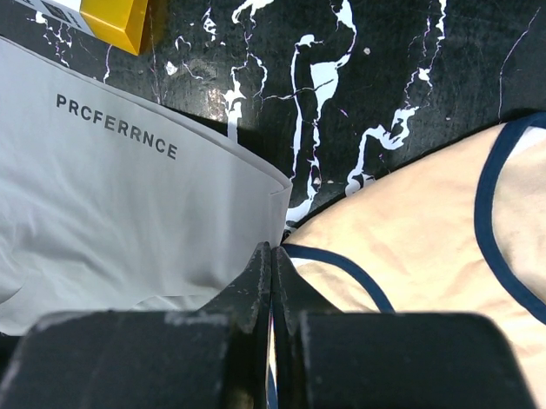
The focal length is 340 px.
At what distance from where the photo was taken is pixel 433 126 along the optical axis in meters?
0.16

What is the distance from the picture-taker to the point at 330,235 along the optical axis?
188 millimetres

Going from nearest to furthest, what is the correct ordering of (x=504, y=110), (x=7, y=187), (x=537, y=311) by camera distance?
(x=504, y=110)
(x=537, y=311)
(x=7, y=187)

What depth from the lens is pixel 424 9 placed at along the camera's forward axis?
0.483 ft

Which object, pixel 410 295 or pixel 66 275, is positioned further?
pixel 66 275

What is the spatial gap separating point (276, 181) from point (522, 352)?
6.81 inches

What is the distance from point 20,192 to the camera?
211 mm

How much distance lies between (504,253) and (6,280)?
30.6 cm

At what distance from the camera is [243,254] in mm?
196

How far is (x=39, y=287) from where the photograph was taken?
0.23 meters

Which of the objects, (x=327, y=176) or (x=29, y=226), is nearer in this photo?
(x=327, y=176)

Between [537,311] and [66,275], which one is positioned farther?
[66,275]

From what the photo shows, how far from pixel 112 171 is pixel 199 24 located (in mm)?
96

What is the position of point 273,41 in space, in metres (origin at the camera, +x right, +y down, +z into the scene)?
(0.000, -0.078, 0.164)

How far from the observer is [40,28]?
18.4cm

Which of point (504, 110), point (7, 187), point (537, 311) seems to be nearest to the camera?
point (504, 110)

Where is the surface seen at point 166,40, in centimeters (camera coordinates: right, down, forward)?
(-5.4, -8.4, 17.3)

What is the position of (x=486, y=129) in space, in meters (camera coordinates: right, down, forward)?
(0.099, -0.035, 0.156)

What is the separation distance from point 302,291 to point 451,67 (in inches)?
5.03

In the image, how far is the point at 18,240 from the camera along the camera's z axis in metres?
0.22

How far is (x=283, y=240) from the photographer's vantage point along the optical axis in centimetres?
20.0

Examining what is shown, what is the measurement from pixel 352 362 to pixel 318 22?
0.528 feet

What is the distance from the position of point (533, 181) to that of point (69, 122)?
9.67 inches
